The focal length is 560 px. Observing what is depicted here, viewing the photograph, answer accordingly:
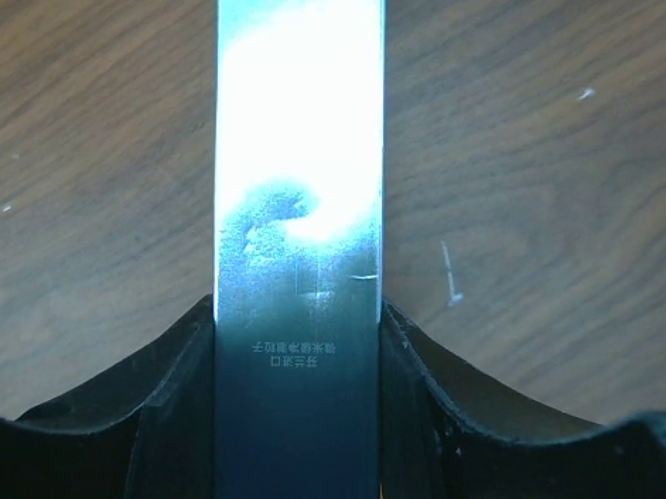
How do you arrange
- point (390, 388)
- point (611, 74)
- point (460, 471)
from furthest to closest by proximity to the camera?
point (611, 74) > point (390, 388) > point (460, 471)

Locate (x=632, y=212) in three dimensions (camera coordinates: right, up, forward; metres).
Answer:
(0.109, 0.013, 0.206)

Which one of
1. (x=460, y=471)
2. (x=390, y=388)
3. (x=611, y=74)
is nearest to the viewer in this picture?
(x=460, y=471)

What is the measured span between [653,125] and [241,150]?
0.160 meters

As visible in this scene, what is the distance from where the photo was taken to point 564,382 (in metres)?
0.210

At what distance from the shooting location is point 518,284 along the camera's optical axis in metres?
0.209

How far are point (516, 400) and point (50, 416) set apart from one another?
64 mm

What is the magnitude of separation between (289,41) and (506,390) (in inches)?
3.47

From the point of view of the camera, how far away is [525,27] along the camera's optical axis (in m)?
0.207

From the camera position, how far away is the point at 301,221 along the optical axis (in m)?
0.125

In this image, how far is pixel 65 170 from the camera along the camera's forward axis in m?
0.218

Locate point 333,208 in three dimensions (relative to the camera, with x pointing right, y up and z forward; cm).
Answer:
(0.0, 0.9, 12.5)

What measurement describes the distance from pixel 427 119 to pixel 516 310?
0.078 m

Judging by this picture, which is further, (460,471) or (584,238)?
(584,238)

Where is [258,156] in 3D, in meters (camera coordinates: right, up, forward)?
(-0.017, 0.021, 0.126)

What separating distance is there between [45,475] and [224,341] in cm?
7.5

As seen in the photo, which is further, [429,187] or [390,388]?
[429,187]

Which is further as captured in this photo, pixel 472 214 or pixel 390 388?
pixel 472 214

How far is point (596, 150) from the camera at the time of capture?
0.206 m

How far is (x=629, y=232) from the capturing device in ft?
0.678

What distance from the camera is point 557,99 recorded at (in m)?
0.207

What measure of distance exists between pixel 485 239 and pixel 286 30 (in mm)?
116

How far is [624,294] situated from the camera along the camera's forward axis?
20.7 centimetres
